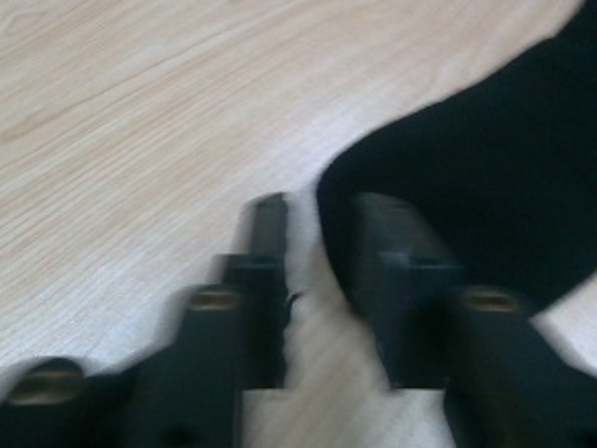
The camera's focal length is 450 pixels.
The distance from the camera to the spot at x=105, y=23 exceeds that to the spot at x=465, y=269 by 2.7 inches.
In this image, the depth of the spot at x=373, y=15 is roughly 8.1 inches.
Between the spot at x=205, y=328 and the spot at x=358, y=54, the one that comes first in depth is the spot at x=205, y=328.
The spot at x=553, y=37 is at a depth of 7.8 inches.
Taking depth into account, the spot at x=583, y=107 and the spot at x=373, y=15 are 3.8 inches apart.
